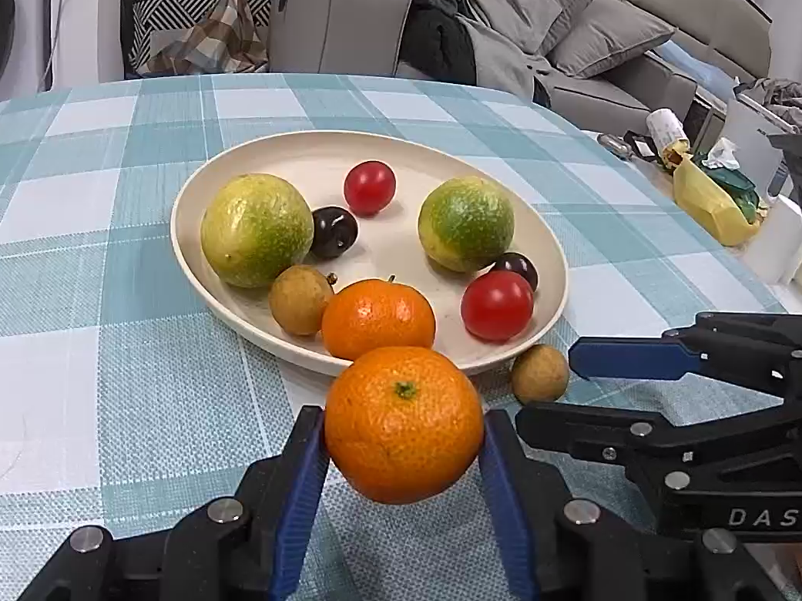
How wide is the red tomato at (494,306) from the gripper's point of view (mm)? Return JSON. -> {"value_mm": 31}
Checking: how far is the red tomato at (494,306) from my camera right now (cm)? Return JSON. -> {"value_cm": 19.4}
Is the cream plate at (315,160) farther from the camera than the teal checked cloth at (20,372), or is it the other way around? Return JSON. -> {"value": "cream plate"}
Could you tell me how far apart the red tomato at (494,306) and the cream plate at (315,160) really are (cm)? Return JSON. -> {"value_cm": 15.8}
